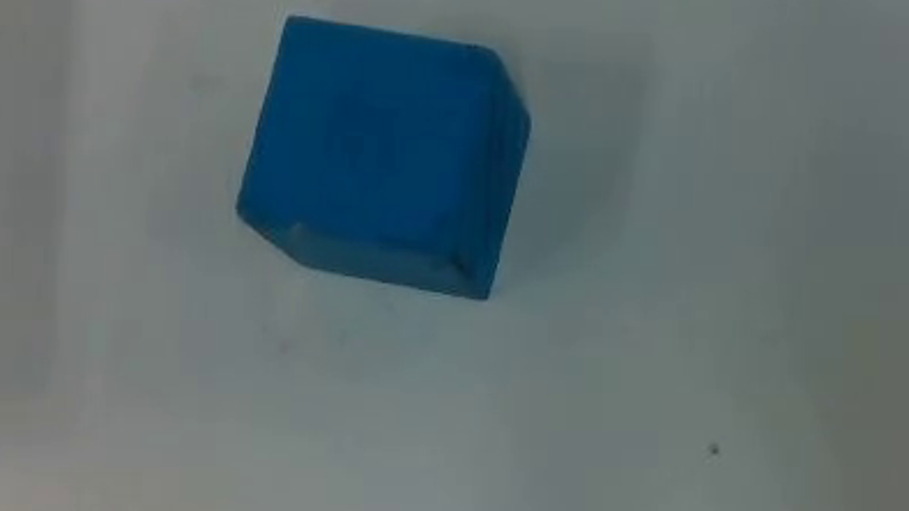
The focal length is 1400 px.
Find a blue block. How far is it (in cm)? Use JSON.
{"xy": [392, 136], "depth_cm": 31.3}
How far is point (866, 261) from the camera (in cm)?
34.5
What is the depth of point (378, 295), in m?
0.36
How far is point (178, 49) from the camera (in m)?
0.38
